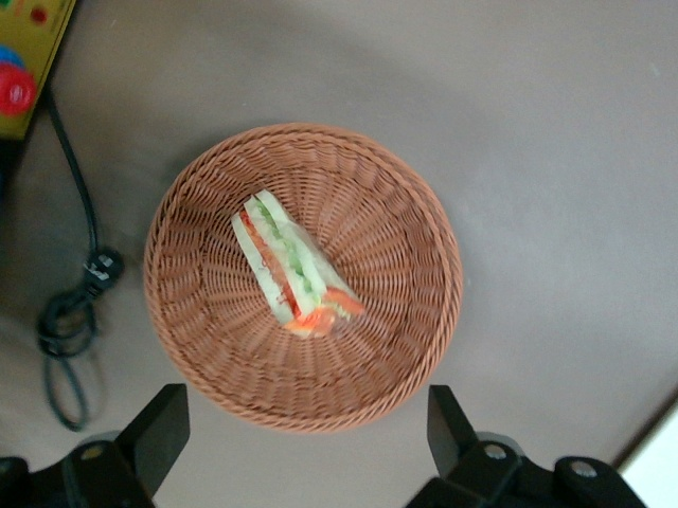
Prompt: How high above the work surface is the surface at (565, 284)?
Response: It's 0.000 meters up.

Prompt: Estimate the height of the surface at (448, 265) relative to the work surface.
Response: It's 0.059 meters up.

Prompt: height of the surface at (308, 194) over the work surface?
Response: Its height is 0.016 meters.

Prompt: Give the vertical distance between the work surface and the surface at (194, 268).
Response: It's 0.018 meters up.

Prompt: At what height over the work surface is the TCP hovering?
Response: The drop is 0.266 meters.

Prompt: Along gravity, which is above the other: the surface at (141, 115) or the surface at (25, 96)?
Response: It's the surface at (25, 96).

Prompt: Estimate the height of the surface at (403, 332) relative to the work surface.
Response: It's 0.019 meters up.

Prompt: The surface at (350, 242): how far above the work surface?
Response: It's 0.018 meters up.

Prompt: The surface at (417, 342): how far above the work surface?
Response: It's 0.040 meters up.

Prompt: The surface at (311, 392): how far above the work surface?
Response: Its height is 0.028 meters.

